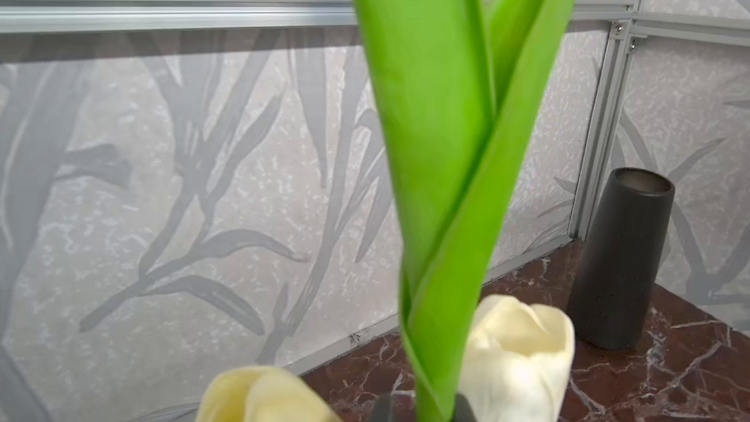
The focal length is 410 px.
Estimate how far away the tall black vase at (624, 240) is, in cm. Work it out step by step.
Physical size ≈ 22.0 cm
Endpoints: (596, 345), (644, 169)
Size in the image = √((644 − 596)² + (345 − 169)²) = 182 px
Distance from the camera = focal length × physical size ÷ size in the image = 410 × 22.0 ÷ 182 = 49.6 cm
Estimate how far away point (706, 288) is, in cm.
65.6
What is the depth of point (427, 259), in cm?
7.3
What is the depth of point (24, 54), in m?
0.29
